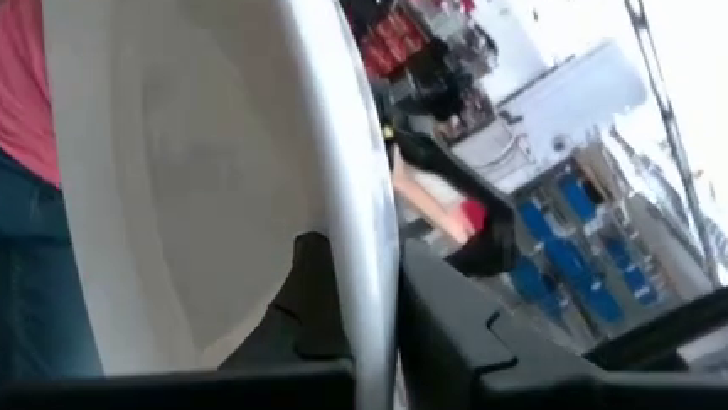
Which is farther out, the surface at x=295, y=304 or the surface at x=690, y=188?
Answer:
the surface at x=690, y=188
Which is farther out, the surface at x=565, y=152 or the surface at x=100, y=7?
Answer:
the surface at x=565, y=152
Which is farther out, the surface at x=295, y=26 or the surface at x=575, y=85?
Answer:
the surface at x=575, y=85
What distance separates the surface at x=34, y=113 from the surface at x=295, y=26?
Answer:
66.0cm
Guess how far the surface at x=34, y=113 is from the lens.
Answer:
61.0cm
